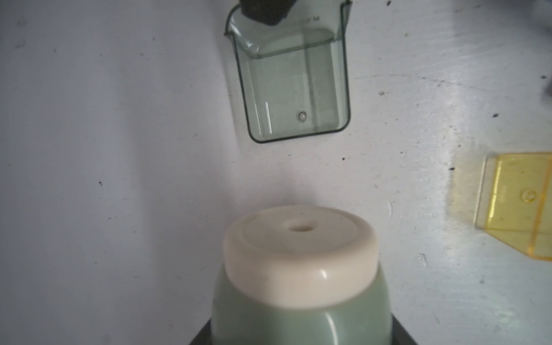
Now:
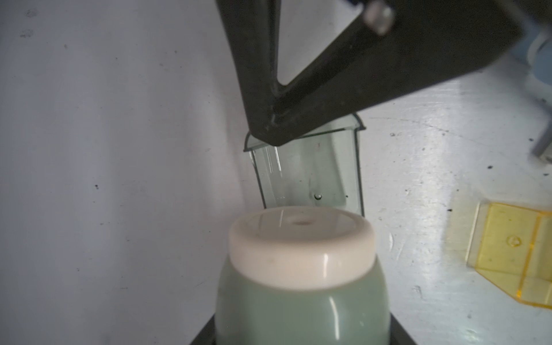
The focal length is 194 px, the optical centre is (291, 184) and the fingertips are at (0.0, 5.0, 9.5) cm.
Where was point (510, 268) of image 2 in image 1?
[526, 225]
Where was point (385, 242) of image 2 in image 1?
[383, 211]
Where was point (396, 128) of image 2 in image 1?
[385, 86]
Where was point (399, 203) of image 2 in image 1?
[395, 168]
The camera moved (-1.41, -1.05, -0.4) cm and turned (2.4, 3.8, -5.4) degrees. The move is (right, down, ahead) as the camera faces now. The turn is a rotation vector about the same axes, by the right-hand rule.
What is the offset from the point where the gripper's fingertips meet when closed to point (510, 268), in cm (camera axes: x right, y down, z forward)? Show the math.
Same point in image 1: (526, 225)
Lens distortion: small, but non-square pixels can throw off triangulation
Estimated depth ≈ 11.9 cm
Right of the camera ≈ 13.5 cm
Down from the camera ≈ 4.8 cm
From the fingertips = (right, down, depth) − fingertips = (13.5, 4.8, 11.9) − (0.0, 5.0, 9.5) = (13.5, -0.2, 2.4) cm
Between the fingers? no
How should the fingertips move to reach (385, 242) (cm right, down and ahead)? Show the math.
Same point in image 1: (383, 211)
Lens distortion: small
Without the rotation = (383, 211) rotated by (-2.4, -3.8, 5.4) degrees = (365, 226)
Disparity in x = 365 − 385 = -20 px
Pixels from centre = 365 − 291 = 74 px
Depth = (focal length × move right − pixels from centre × move ahead) ÷ disparity = (194 × (-1.41) − 74 × (-0.4)) ÷ (-20) = (-273.54 − (-29.6)) ÷ (-20) = -243.94 ÷ (-20) = 12.2 cm
Right of the camera ≈ 5.8 cm
Down from the camera ≈ 3.4 cm
From the fingertips = (right, down, depth) − fingertips = (5.8, 3.4, 12.2) − (0.0, 5.0, 9.5) = (5.8, -1.6, 2.7) cm
Between the fingers? no
